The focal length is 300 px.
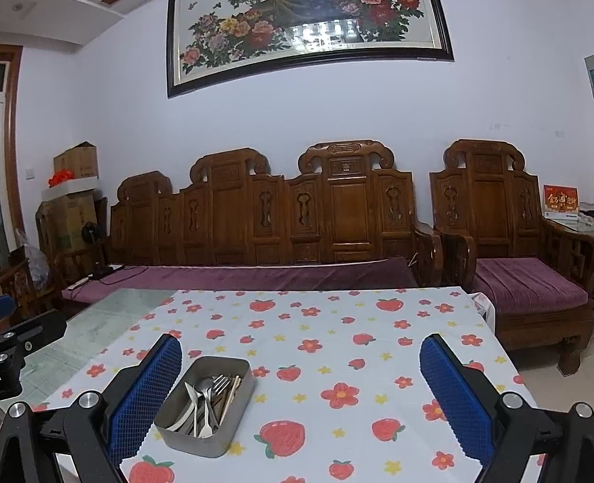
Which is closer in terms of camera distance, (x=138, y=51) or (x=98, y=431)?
(x=98, y=431)

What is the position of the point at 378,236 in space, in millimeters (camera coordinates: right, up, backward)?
(425, 28, -1511)

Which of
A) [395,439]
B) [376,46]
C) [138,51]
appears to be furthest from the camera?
[138,51]

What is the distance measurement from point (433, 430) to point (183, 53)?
224.9 centimetres

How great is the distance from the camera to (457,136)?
139.2 centimetres

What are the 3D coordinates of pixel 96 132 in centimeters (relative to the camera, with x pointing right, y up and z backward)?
(-165.9, 92.2, -191.7)

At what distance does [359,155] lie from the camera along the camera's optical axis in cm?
152.6

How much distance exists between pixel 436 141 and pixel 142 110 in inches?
77.11

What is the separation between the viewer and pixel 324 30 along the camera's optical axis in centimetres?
140.5

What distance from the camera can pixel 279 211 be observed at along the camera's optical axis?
1.646m

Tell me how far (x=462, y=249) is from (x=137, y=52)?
2460mm

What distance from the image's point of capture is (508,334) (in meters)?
0.858

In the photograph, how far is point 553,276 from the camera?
958 millimetres

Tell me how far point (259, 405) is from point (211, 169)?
60.28 inches

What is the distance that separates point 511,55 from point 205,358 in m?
2.128

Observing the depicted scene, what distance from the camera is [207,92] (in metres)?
1.658

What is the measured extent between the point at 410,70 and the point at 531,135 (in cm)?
82.1

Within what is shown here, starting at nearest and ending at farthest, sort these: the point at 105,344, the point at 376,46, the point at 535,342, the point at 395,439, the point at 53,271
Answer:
1. the point at 395,439
2. the point at 105,344
3. the point at 535,342
4. the point at 376,46
5. the point at 53,271

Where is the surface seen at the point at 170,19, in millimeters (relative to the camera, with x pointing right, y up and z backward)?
(-919, 1631, -1555)

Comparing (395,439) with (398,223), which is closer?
(395,439)

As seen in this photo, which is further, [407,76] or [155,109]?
[155,109]

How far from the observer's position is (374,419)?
41.3cm

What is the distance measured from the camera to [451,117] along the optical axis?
4.515 ft
